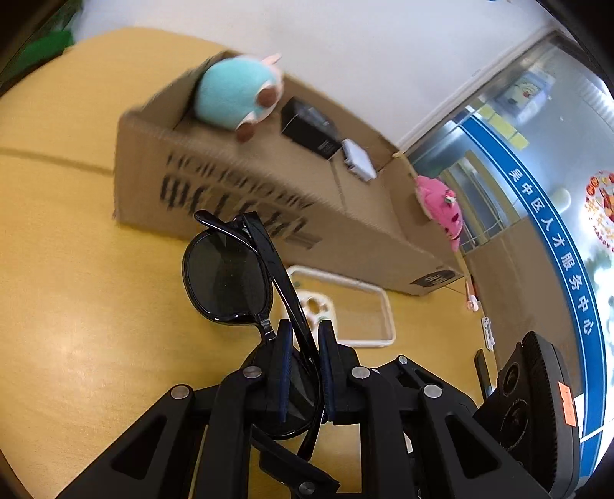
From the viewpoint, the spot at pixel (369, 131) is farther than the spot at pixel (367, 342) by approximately 21.1 cm.
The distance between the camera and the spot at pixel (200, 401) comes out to 6.4 cm.
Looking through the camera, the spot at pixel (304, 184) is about 29.1 cm away.
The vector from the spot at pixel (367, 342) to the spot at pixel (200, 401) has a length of 18.6 cm.
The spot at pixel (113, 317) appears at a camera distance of 10.5 cm.
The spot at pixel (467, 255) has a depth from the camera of 76.4 cm.
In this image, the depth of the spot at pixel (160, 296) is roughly 13.1 cm.
